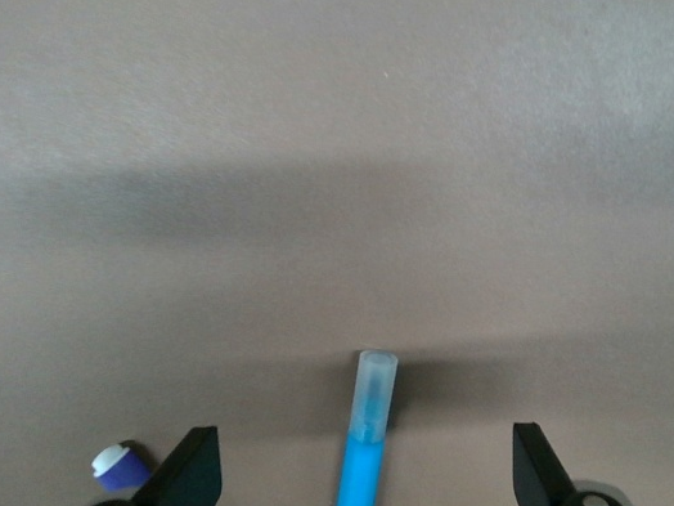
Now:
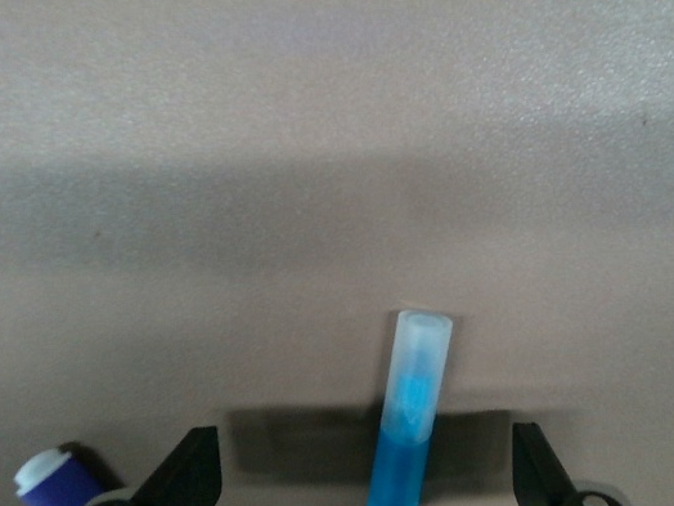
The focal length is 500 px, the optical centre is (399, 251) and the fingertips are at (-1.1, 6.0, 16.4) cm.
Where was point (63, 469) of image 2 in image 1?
[124, 459]
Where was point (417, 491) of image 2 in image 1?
[374, 478]
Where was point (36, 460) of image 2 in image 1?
[106, 452]
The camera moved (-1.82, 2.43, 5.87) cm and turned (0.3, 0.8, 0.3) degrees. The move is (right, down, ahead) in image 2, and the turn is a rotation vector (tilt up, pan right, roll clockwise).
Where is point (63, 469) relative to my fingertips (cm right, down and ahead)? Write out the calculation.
Match in image 1: (124, 459)
Lens distortion: small
Corrected for the turn = (124, 459) rotated by (-0.3, -0.8, -0.3) degrees = (115, 465)
Parallax in x = 115 - 63 = 52 px
Pixels from centre = 115 - 399 = -284 px
Depth = (focal length · move right - pixels from centre · move ahead) / parallax = (500 · (-1.82) - (-284) · 5.87) / 52 = (-910 - (-1667.08)) / 52 = 757.08 / 52 = 14.6 cm
Right of the camera = (x - centre x) · depth / focal length = (63 - 399) · 14.6 / 500 = -9.8 cm
Down from the camera = (y - centre y) · depth / focal length = (469 - 251) · 14.6 / 500 = 6.4 cm
From the fingertips = (right, down, depth) - fingertips = (-9.8, 6.4, 14.6) - (-1.1, 6.0, 16.4) = (-8.7, 0.4, -1.8) cm
Would the fingertips close on that exact spot? no
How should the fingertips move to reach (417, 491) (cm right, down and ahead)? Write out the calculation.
Match in image 1: (374, 478)
Lens distortion: small
Corrected for the turn = (374, 478) rotated by (-0.3, -0.8, -0.3) degrees = (368, 481)
Parallax in x = 368 - 417 = -49 px
Pixels from centre = 368 - 399 = -31 px
Depth = (focal length · move right - pixels from centre · move ahead) / parallax = (500 · (-1.82) - (-31) · 5.87) / (-49) = (-910 - (-181.97)) / (-49) = -728.03 / (-49) = 14.9 cm
Right of the camera = (x - centre x) · depth / focal length = (417 - 399) · 14.9 / 500 = 0.5 cm
Down from the camera = (y - centre y) · depth / focal length = (491 - 251) · 14.9 / 500 = 7.2 cm
From the fingertips = (right, down, depth) - fingertips = (0.5, 7.2, 14.9) - (-1.1, 6.0, 16.4) = (1.6, 1.2, -1.5) cm
Would the fingertips close on that exact spot? maybe
